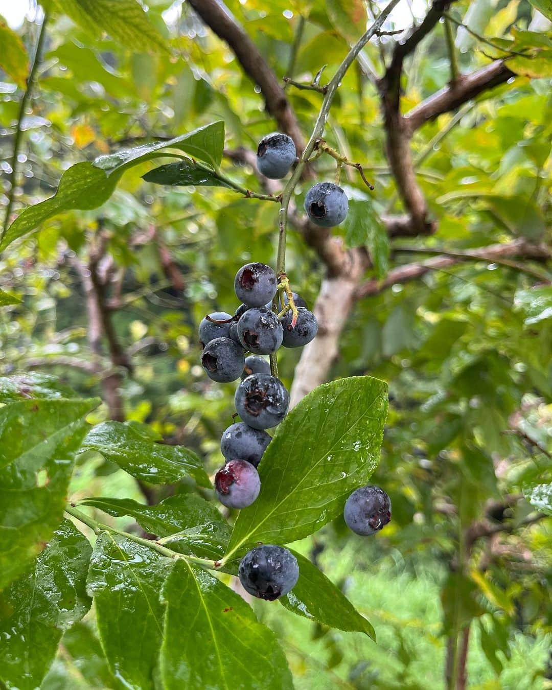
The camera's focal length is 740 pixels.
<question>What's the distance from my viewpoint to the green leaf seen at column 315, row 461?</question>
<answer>18.3 cm</answer>
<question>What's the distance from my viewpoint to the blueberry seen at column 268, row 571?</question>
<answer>17.9 cm</answer>
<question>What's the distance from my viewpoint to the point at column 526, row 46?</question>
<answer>26.6 cm</answer>
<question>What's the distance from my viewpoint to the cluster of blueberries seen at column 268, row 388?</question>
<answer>19.3 cm</answer>
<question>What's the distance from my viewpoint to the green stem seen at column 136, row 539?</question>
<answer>18.9 cm</answer>
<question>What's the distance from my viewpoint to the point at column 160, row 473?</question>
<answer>20.4 cm</answer>
